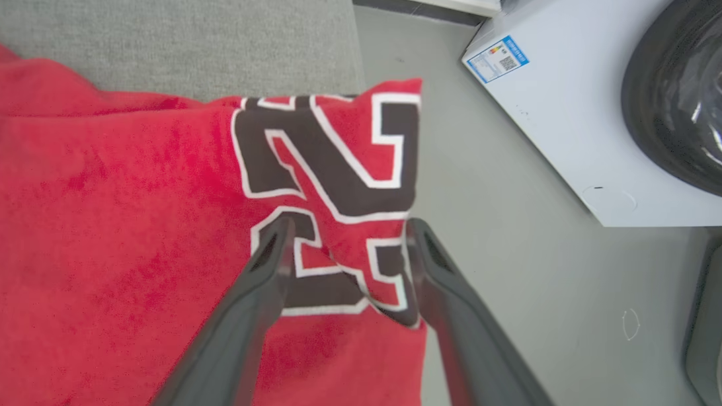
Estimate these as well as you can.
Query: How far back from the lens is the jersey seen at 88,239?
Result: 117mm
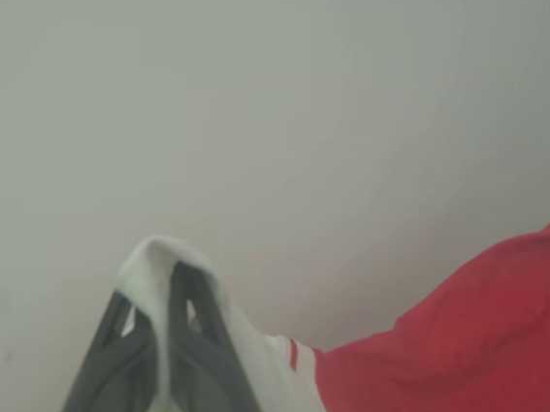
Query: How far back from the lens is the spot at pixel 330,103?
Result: 319mm
